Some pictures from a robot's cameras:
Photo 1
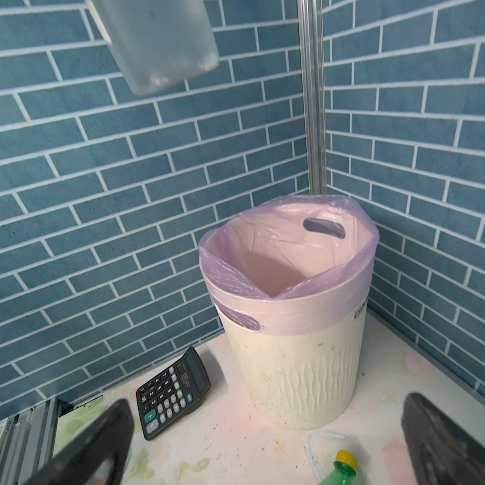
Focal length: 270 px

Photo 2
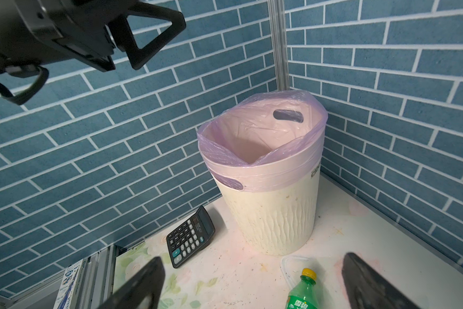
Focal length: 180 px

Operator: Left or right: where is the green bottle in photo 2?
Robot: right
